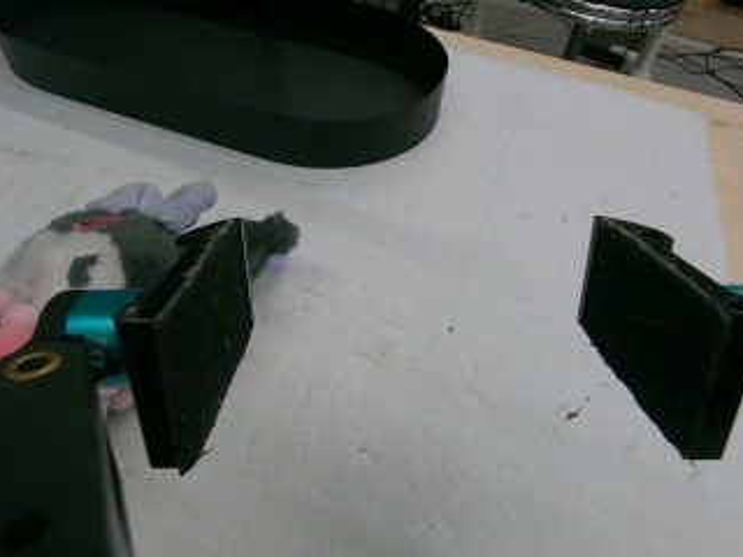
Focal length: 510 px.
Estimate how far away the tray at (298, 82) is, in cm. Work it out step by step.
Actual span ≈ 24.9 cm
Edge pixels: (31, 83), (442, 83)
Apparent span = 442 − 31 = 411 px
Depth = focal length × actual span ÷ apparent span = 510 × 24.9 ÷ 411 = 30.9 cm
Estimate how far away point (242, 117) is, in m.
0.261
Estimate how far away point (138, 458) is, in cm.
16.6
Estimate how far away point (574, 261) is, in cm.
24.5
